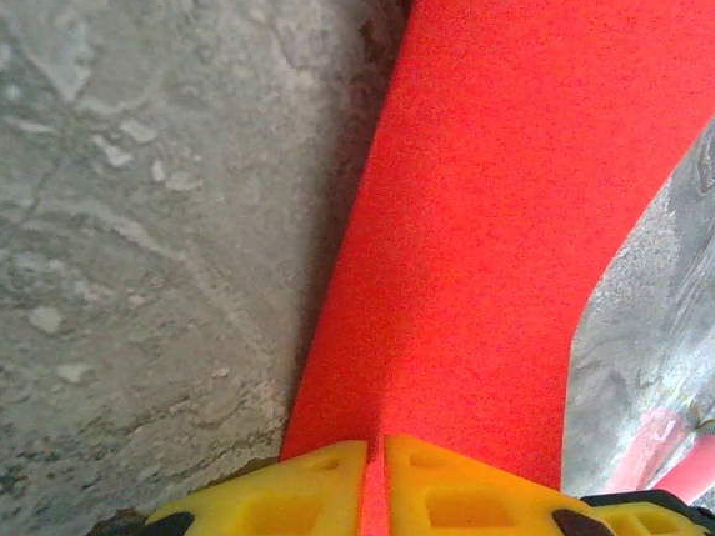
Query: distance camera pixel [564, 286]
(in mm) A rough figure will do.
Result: 120 mm
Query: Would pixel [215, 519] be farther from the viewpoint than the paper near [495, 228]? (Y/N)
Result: N
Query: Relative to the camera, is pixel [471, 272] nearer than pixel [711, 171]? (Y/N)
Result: Y
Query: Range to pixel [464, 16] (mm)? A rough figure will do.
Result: 66 mm
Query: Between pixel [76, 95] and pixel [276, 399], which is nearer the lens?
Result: Pixel [76, 95]
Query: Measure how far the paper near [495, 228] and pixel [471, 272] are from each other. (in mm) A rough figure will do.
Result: 9 mm
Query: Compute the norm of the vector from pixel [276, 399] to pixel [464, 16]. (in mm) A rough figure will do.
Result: 59 mm
